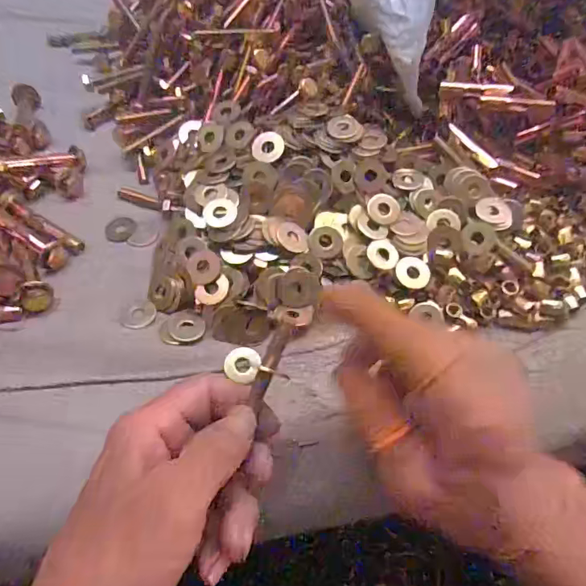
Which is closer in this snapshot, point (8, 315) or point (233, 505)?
point (233, 505)

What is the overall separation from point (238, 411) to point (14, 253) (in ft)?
0.627

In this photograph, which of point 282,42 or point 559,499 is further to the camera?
point 282,42

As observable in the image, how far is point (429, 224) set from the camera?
12.01 inches

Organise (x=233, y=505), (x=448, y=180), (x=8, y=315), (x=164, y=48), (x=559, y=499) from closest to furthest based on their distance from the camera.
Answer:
(x=233, y=505) → (x=559, y=499) → (x=8, y=315) → (x=448, y=180) → (x=164, y=48)

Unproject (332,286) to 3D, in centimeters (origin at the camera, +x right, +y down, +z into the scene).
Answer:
(2.5, -0.4, 29.6)

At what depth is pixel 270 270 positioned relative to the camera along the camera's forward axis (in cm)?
29.2

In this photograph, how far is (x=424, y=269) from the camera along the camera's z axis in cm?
29.4

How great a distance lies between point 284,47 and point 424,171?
148 millimetres

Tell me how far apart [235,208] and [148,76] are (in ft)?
0.503

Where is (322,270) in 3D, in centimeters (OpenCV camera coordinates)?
(1.8, -1.4, 29.6)

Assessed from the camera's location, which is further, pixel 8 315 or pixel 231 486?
pixel 8 315

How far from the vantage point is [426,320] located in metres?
0.291

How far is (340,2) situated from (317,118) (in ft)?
0.394

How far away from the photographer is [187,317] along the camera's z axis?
0.287m

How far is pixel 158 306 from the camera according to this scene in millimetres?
294

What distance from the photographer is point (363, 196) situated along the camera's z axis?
0.308 m

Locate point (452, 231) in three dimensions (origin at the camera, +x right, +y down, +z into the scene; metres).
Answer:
(0.101, -0.039, 0.303)

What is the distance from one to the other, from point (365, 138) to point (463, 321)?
13.4cm

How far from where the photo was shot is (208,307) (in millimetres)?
287

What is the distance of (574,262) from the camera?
12.10 inches

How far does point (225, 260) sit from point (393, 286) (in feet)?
0.340

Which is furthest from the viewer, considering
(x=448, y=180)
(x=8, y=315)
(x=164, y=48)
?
(x=164, y=48)
